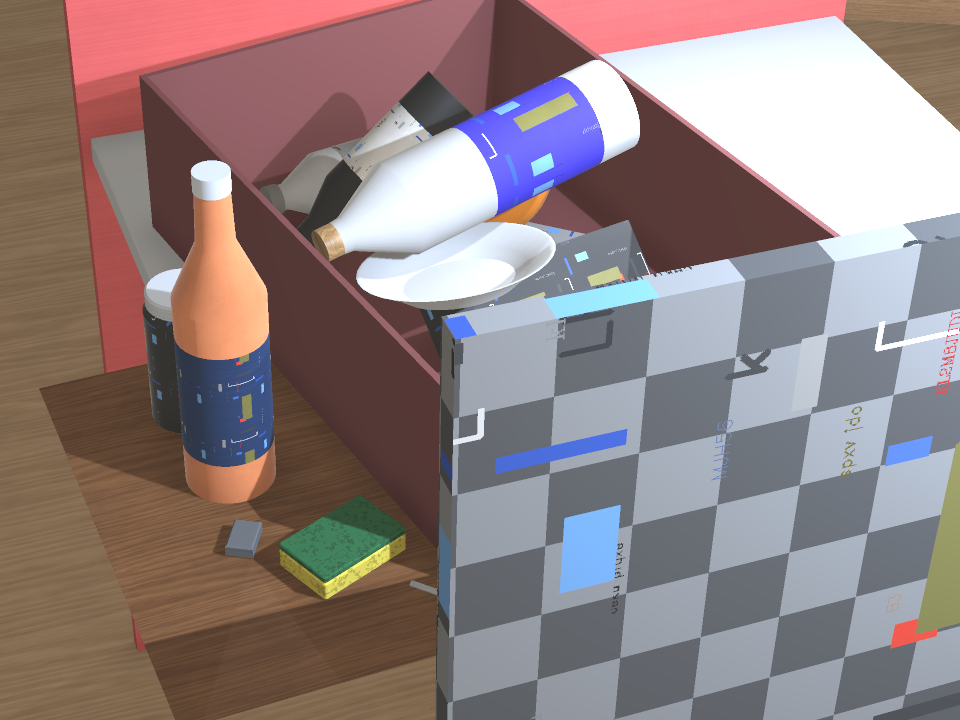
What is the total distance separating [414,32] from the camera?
205.6cm

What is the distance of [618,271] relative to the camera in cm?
185.0

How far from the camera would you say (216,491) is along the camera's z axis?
66.27 inches

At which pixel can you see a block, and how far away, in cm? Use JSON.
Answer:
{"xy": [243, 538], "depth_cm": 164.0}

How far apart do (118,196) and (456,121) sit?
15.07 inches

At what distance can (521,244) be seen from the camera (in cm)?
179.6

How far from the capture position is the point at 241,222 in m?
1.802

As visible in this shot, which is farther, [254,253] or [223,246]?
[254,253]

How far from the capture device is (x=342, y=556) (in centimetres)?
160.7

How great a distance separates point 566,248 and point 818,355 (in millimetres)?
768

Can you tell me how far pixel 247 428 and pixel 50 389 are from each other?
0.821 ft

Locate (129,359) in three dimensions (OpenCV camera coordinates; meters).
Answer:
(-0.402, -0.001, 2.331)

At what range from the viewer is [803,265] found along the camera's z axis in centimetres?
104.1

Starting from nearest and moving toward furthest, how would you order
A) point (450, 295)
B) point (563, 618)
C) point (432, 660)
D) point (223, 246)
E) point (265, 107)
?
point (563, 618) < point (223, 246) < point (450, 295) < point (265, 107) < point (432, 660)

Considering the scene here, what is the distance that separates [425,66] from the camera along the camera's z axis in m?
2.088

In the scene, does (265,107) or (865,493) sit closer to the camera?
(865,493)

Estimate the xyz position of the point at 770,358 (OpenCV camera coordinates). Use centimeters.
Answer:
(15.3, -0.1, 106.9)

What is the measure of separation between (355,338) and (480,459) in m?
0.637
